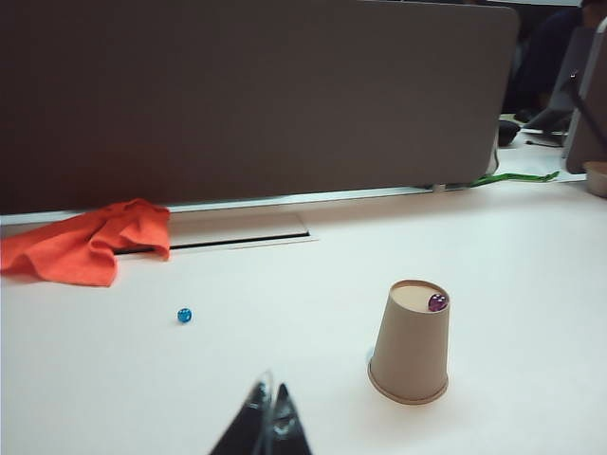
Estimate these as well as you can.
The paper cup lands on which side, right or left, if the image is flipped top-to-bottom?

Right.

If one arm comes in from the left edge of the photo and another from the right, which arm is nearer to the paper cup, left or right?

Right.

